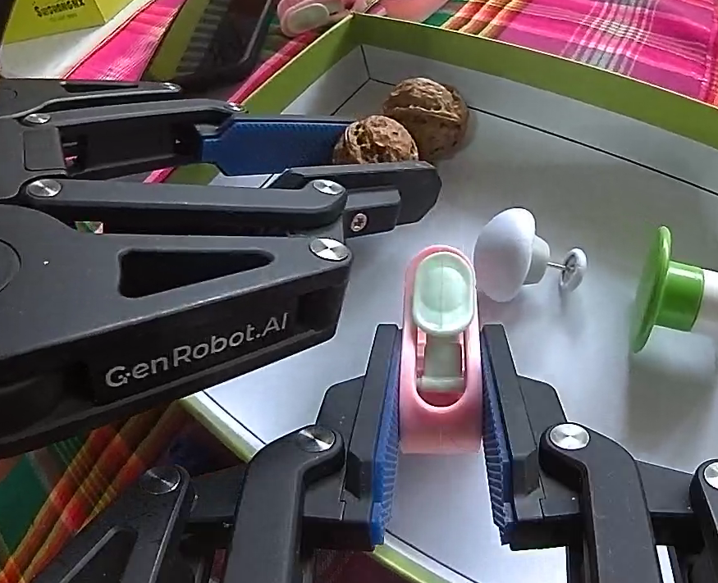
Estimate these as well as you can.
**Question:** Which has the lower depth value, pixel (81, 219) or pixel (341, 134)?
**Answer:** pixel (81, 219)

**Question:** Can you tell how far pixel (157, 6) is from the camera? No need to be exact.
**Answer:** 33cm

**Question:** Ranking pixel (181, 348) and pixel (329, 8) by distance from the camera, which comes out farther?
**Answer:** pixel (329, 8)

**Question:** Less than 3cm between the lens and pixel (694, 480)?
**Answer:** no

